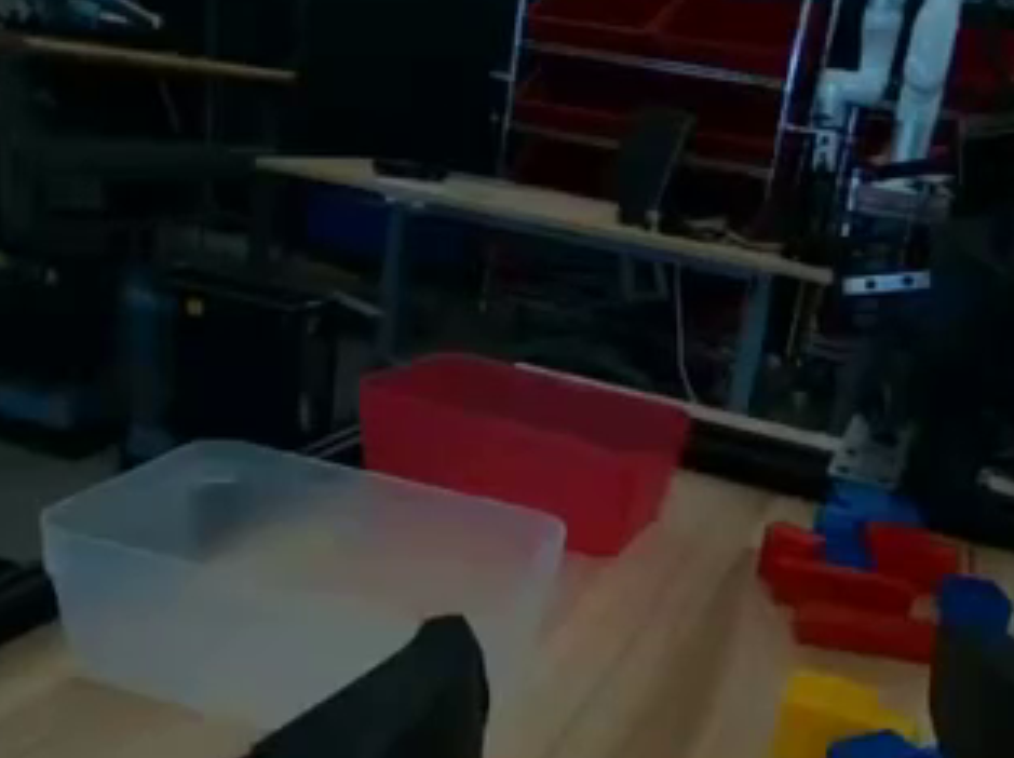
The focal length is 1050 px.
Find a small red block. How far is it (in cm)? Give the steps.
Pixel: (918, 558)
Edges: (865, 538), (949, 572)
Apparent span = √((949 − 865)² + (572 − 538)²) = 91 px
Actual span ≈ 5.4 cm
Depth = focal length × actual span ÷ apparent span = 1050 × 5.4 ÷ 91 = 62.3 cm
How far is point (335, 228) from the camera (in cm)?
341.8
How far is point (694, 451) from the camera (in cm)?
78.7
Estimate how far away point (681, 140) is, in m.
2.80
